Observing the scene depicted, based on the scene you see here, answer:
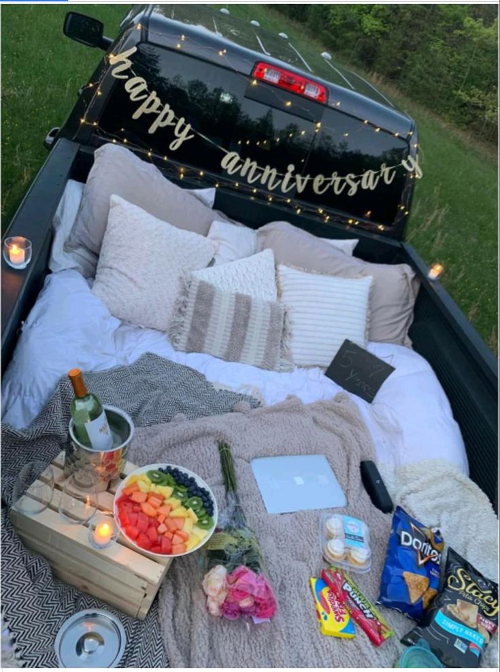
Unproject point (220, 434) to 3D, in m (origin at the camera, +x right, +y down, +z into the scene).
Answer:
(-0.10, 0.31, 1.50)

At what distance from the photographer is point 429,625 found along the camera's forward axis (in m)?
1.19

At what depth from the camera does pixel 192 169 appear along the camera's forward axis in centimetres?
231

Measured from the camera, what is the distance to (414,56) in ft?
7.30

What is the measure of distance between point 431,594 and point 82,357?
127cm

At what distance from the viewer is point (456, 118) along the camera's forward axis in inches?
101

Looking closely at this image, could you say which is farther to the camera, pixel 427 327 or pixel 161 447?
pixel 427 327

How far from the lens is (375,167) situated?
2326mm

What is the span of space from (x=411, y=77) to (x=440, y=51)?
0.20m

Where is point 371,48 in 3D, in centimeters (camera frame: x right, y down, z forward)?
(56, -132, 218)

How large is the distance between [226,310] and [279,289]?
343mm

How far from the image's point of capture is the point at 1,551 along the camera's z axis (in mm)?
1045

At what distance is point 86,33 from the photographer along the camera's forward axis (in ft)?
6.70

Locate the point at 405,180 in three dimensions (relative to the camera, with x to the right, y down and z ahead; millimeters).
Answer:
(779, -775, 2365)

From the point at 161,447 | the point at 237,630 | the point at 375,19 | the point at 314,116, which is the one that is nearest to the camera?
the point at 237,630

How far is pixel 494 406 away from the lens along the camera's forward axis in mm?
1765

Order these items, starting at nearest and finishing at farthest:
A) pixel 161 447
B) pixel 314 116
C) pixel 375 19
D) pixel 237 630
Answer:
pixel 237 630 < pixel 161 447 < pixel 375 19 < pixel 314 116

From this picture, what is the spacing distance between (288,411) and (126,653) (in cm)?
92

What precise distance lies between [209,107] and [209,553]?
187 centimetres

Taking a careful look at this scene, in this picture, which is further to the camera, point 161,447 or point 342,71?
point 342,71

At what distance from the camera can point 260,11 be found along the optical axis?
6.89 feet

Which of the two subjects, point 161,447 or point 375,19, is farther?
point 375,19

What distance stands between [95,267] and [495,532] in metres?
1.80
